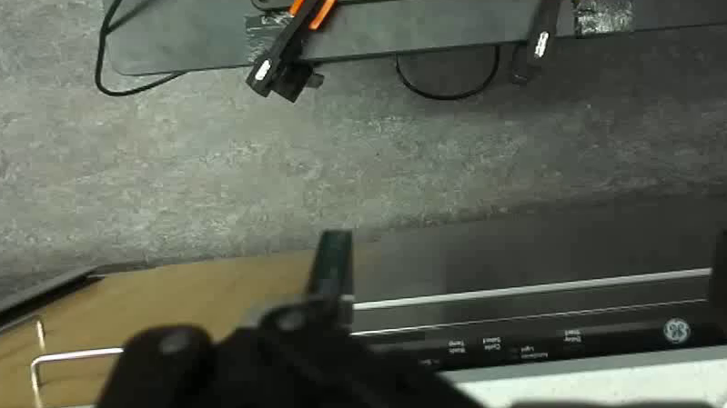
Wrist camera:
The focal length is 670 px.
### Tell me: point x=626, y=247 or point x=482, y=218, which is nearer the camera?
Point x=626, y=247, I think.

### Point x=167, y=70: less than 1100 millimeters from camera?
yes

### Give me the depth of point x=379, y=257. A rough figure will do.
886 millimeters from the camera.

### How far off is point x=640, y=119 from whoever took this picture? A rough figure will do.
Approximately 1202 millimeters.

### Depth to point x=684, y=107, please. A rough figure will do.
About 1188 millimeters from the camera.

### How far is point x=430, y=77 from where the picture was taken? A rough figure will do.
1249 millimeters, roughly.

